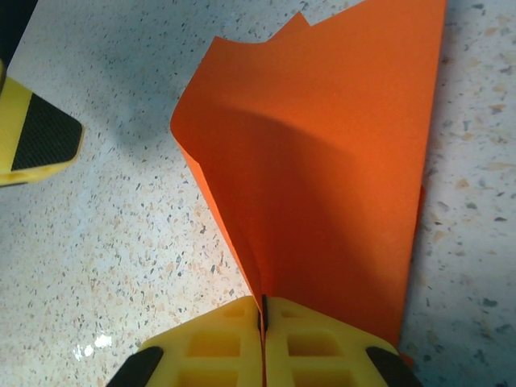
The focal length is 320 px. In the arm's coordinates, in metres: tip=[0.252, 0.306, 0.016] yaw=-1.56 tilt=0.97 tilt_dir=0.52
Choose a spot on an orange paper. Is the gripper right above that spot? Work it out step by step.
Orange paper: at (322, 161)
Going straight down, the gripper lands at: (277, 313)
Gap right in the picture ≈ 0.020 m
Gap up in the picture ≈ 0.046 m
Picture right, in the arm's axes = (cos(yaw), sin(yaw)) = (cos(-1.56), sin(-1.56)) = (0.011, -1.000)
Picture up, in the arm's axes = (-sin(yaw), cos(yaw)) = (1.000, 0.011)
Move = gap right × picture right + gap up × picture up = 0.020 × (0.011, -1.000) + 0.046 × (1.000, 0.011) = (0.046, -0.019) m
New position = tip + move = (0.252, 0.306) + (0.046, -0.019) = (0.298, 0.287) m
Length of the move = √(0.046² + (-0.019)²) = 0.050 m
Lined up (within 0.02 m)? 0.050 ≥ 0.02, so no
